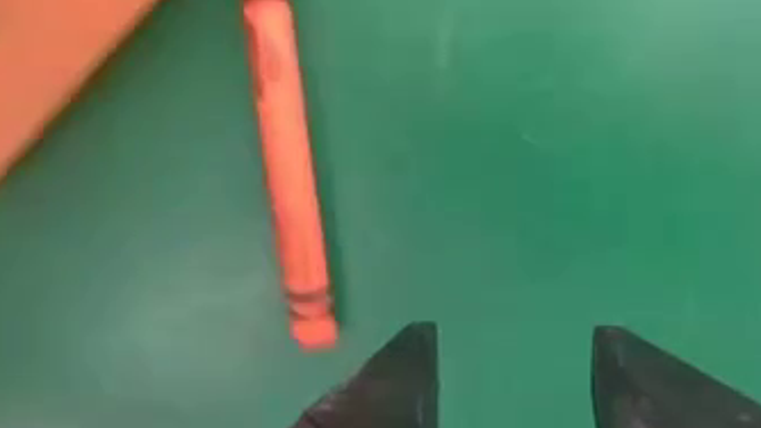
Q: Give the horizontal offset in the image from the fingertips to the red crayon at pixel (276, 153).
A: Left 4.3 cm
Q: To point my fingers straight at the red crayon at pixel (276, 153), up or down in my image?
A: Up
